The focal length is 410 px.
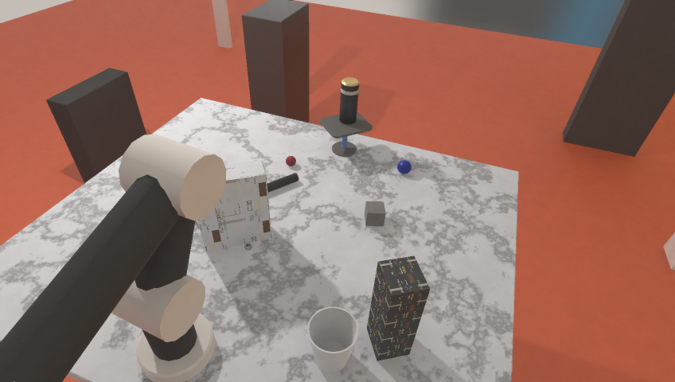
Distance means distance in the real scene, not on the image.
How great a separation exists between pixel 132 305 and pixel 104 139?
1974 millimetres

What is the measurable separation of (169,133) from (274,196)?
483 millimetres

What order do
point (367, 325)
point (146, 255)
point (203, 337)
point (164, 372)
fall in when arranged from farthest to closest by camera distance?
point (367, 325) → point (203, 337) → point (164, 372) → point (146, 255)

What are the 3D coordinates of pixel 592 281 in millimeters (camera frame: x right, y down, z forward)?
(1258, 446, 2010)

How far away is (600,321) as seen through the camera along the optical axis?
183.9 centimetres

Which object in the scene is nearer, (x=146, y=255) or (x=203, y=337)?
(x=146, y=255)

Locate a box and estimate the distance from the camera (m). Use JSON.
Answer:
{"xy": [396, 306], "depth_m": 0.672}

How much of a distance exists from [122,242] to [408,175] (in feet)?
2.867

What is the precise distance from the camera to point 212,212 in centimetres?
90.3

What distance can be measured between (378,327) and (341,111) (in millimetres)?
693

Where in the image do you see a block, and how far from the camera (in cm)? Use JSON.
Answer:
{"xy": [375, 213], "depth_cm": 103.3}

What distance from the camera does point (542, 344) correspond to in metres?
1.739

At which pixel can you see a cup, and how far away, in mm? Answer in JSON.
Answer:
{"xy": [332, 337], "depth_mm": 803}

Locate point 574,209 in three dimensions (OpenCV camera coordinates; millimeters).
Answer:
(1402, 111, 2413)

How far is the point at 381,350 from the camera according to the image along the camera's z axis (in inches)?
29.93

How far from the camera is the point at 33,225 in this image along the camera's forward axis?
101.2cm

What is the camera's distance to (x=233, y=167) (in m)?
0.897

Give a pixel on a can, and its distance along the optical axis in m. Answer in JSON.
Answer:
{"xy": [349, 100], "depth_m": 1.194}

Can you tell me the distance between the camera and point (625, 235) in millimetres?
2263

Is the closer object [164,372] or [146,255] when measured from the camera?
[146,255]

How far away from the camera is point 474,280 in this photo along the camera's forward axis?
3.094ft
